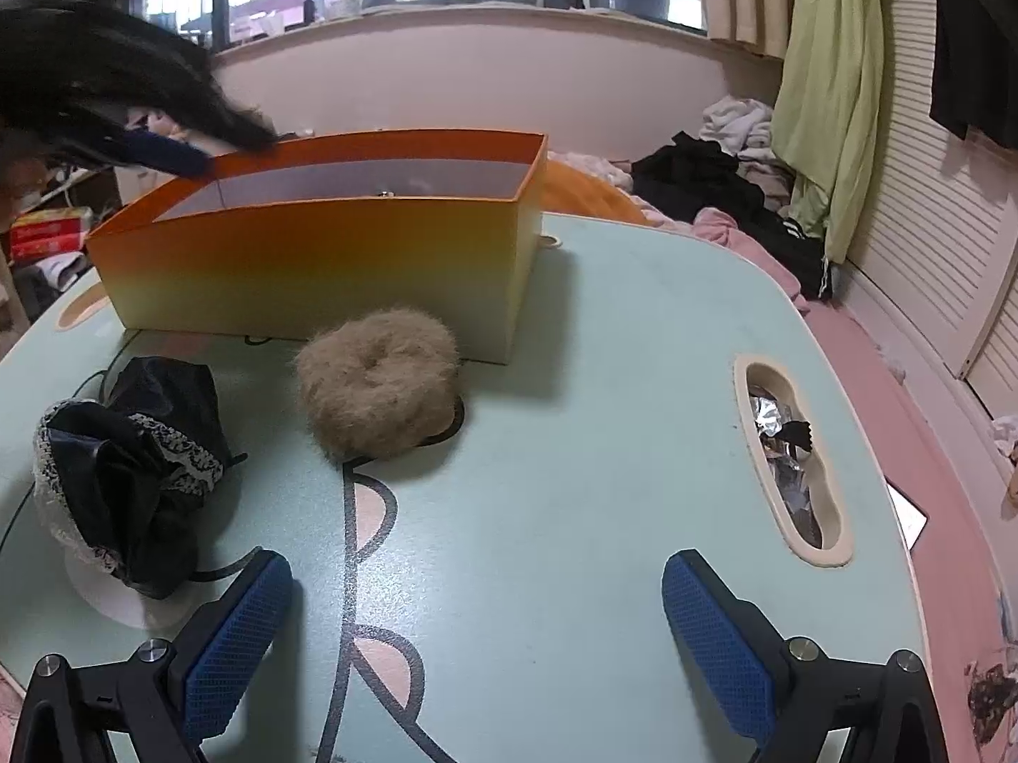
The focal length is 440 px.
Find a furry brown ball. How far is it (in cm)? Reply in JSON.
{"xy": [380, 377], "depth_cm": 13.3}
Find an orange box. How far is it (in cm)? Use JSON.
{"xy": [308, 235], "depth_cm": 14.4}
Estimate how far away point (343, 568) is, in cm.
12.0
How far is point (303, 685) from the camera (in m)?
0.095
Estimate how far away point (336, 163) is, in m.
0.228
